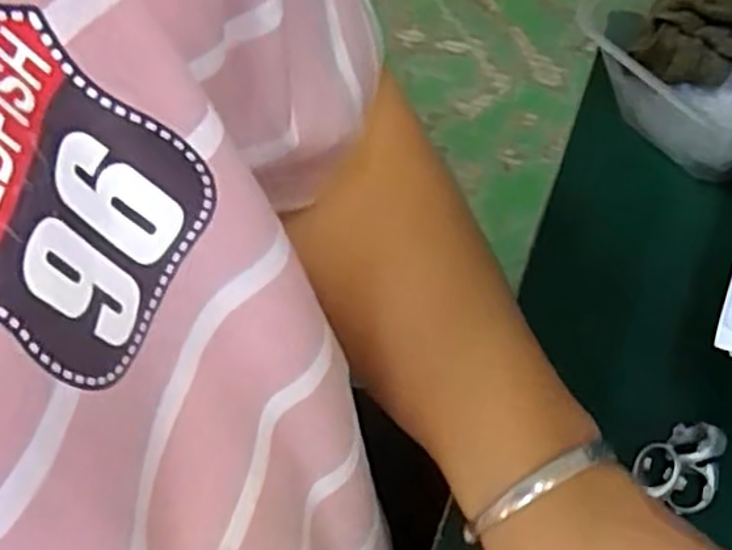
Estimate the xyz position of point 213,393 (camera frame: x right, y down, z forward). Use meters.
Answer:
(-0.034, 0.029, 0.204)

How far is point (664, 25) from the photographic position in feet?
1.114

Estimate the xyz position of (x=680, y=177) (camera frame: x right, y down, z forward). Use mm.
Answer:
(155, -48, 377)

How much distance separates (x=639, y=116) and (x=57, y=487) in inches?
12.11

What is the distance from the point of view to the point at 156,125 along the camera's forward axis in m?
0.179

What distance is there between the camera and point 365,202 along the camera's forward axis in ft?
0.925

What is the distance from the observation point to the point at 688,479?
0.947 feet

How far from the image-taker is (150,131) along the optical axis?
0.590 ft

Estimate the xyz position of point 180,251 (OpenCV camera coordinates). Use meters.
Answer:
(-0.038, -0.004, 0.192)

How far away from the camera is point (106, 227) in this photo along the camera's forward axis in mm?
180

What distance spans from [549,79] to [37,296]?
1406 mm

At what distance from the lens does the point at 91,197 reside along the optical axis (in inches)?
6.94

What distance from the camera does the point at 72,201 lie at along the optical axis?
0.172 m

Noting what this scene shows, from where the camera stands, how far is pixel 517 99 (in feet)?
4.738

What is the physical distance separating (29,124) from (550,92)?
1.367 metres
